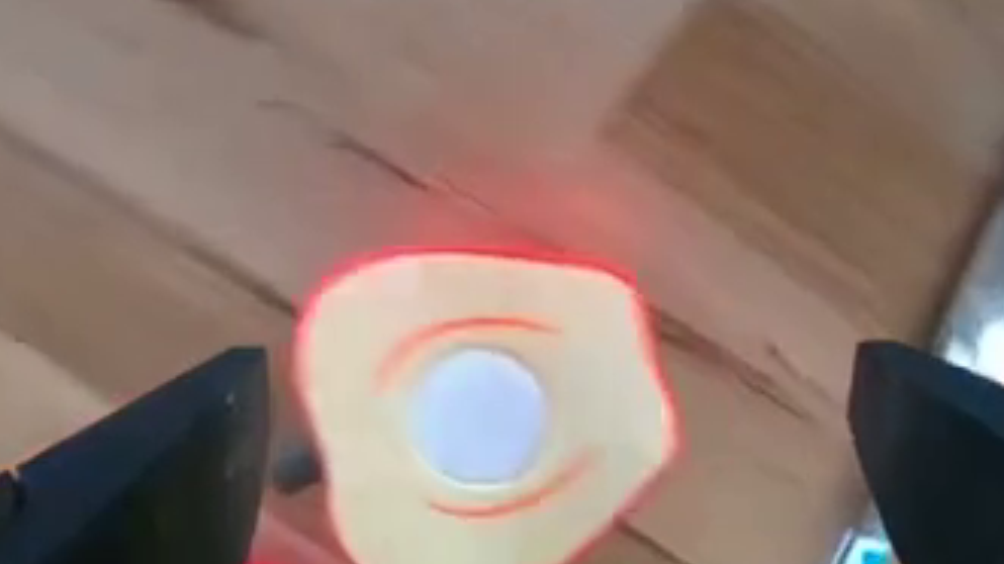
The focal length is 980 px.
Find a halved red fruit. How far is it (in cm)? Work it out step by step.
Location: (483, 423)
Opposite edges: (321, 460), (654, 367)
Span in the image = sqrt((654 - 321)^2 + (460 - 367)^2) = 346 px
Physical span ≈ 5.0 cm
Depth = focal length * physical span / span in the image = 980 * 5.0 / 346 = 14.2 cm
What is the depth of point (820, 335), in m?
0.157
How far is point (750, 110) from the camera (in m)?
0.149
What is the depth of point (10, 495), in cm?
6.9
